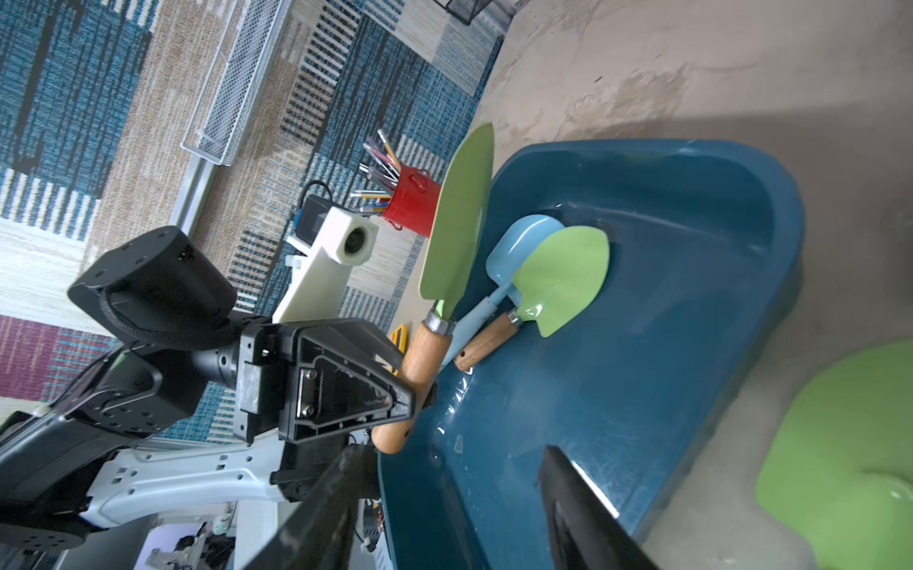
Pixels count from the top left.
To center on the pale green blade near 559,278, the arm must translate right.
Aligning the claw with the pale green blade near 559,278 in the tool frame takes 96 millimetres to the right and 39 millimetres down.
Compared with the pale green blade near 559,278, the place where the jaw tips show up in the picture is lower.
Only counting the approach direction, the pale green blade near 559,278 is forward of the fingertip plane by 201 millimetres.
